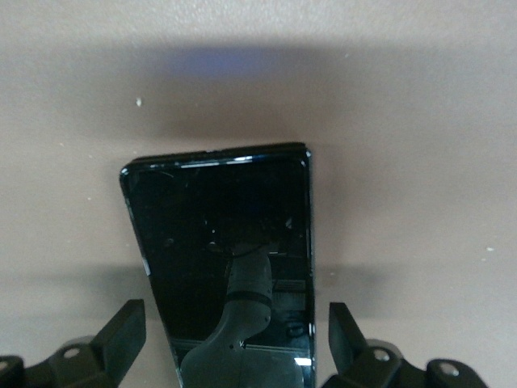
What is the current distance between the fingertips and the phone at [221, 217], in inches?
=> 2.6
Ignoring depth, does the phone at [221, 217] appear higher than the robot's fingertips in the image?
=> yes
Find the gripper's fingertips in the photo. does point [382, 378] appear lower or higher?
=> lower
